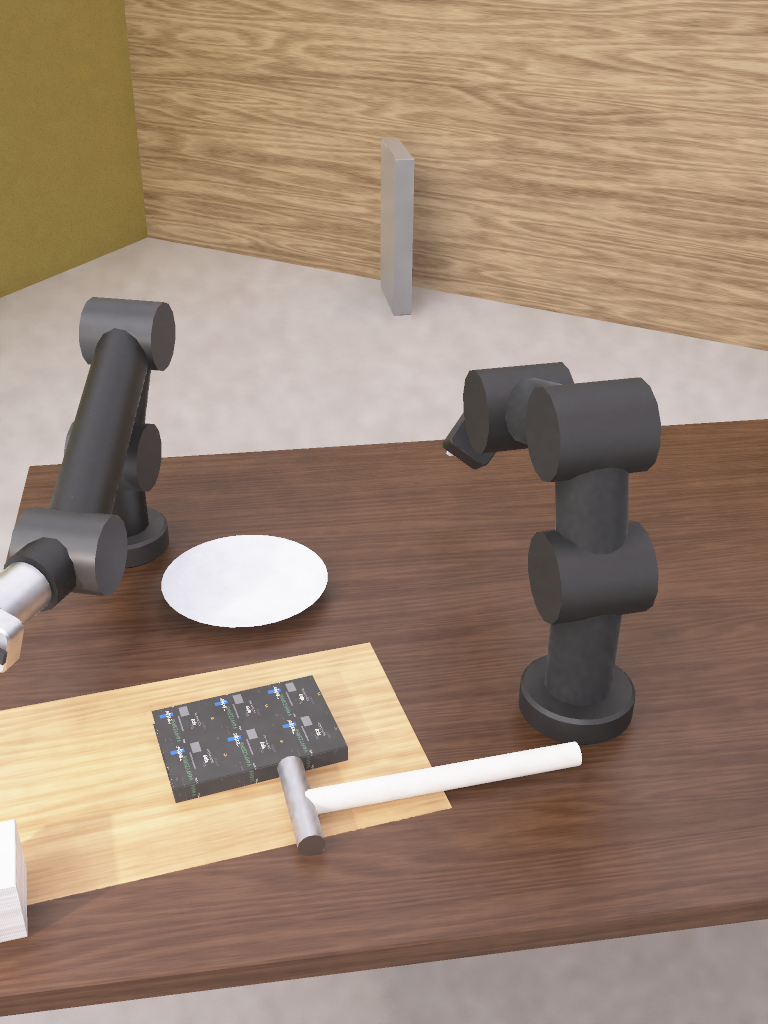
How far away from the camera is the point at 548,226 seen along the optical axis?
415.2 centimetres

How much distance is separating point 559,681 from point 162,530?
593mm

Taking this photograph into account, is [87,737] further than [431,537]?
No

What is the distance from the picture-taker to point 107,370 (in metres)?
1.373

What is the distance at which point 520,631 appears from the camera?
1372 mm

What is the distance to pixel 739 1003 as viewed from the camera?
172.2 cm

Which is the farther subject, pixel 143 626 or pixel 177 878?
pixel 143 626

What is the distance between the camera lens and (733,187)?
378.0 centimetres

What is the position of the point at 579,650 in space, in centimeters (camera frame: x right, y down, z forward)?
(20.2, 14.3, 116.5)

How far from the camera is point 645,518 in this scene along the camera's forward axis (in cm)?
160.7

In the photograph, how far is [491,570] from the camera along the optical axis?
1.488m

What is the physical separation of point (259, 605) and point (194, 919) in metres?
0.476

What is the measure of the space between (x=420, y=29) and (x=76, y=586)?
3.404 metres

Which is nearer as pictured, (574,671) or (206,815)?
(206,815)

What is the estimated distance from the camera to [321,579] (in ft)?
4.707

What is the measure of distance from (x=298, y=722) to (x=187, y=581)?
324mm

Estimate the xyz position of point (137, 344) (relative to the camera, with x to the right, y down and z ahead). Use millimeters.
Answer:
(-311, -211, 1419)

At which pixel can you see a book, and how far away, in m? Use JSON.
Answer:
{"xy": [246, 737], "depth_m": 1.176}
